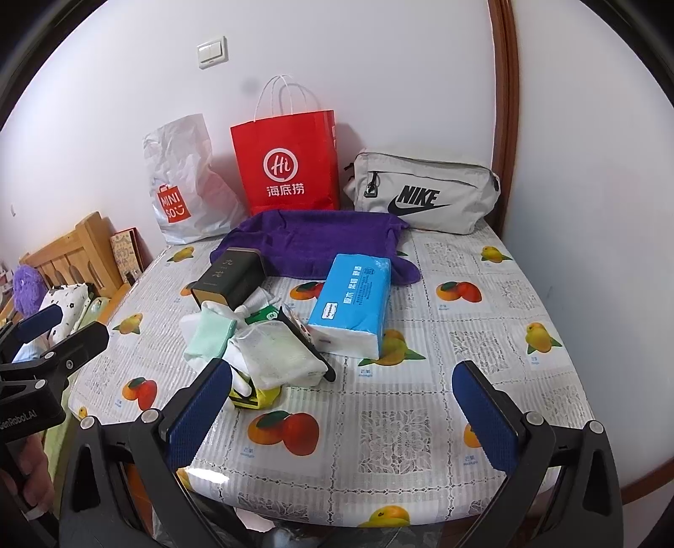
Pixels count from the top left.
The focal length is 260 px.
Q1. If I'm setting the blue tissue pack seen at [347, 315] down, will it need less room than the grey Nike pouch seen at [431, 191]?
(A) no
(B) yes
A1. (B)

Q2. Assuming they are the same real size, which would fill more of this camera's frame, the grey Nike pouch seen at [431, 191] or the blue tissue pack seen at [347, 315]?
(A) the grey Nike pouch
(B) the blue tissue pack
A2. (B)

